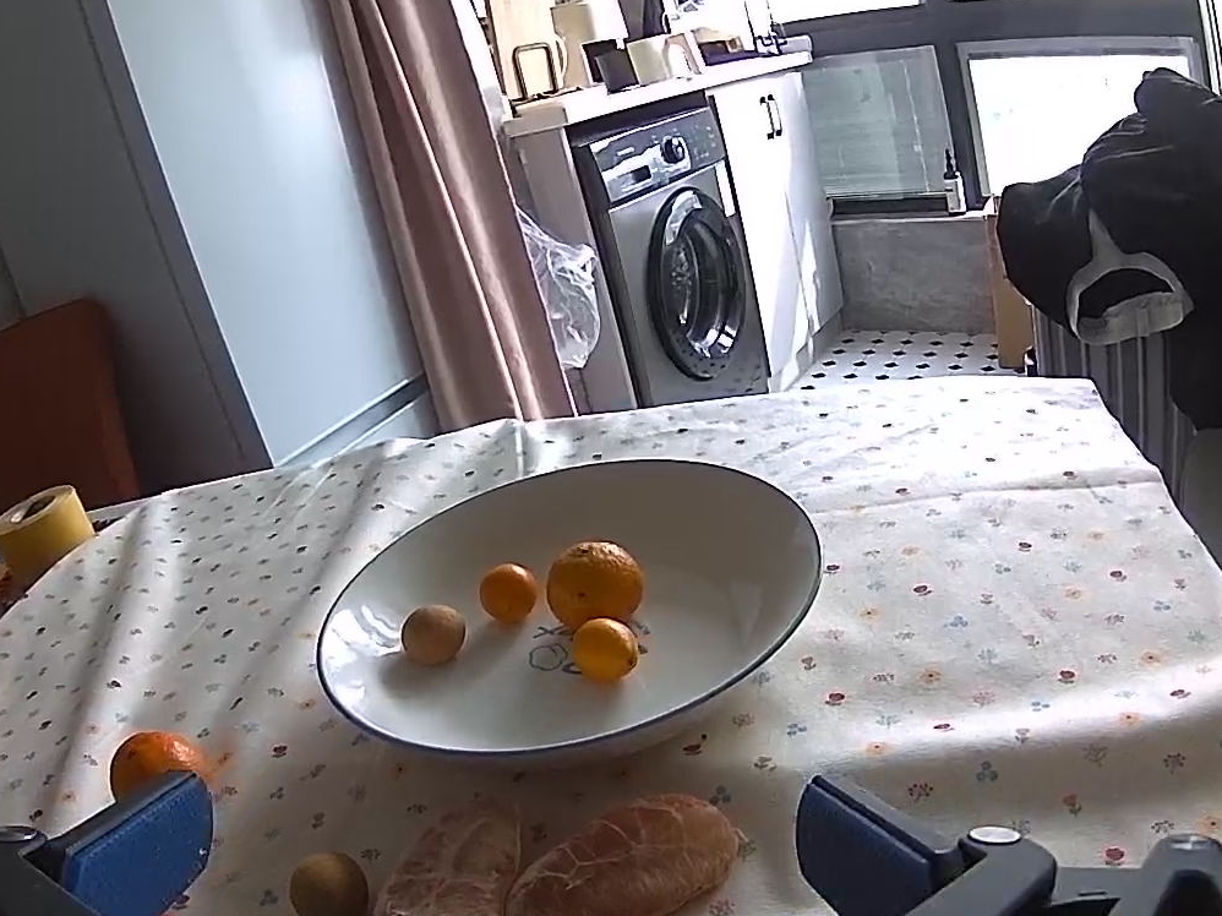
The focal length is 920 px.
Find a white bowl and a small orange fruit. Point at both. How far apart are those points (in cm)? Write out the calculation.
White bowl: at (729, 550), depth: about 38.9 cm
Small orange fruit: at (593, 583), depth: about 37.4 cm
Offset in the image plane: about 6.3 cm
Depth offset = 38.9 - 37.4 = 1.5 cm
Straight-line distance = sqrt(offset in the image plane^2 + depth offset^2) = sqrt(6.3^2 + 1.5^2) = 6.5 cm
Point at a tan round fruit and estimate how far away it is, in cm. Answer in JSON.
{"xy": [429, 632], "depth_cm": 38.9}
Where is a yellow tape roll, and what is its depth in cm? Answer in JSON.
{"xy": [34, 533], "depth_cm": 64.1}
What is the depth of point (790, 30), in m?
2.43
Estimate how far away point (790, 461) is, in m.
0.49
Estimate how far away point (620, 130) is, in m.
1.71
